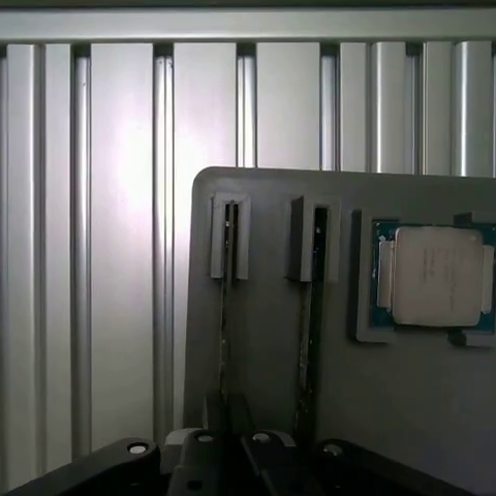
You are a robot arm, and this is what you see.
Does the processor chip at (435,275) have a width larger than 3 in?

no

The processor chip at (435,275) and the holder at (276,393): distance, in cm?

8.6 cm

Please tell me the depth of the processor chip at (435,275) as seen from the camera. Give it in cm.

17.1 cm

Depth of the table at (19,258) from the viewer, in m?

0.195 m

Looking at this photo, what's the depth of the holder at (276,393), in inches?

7.3 in

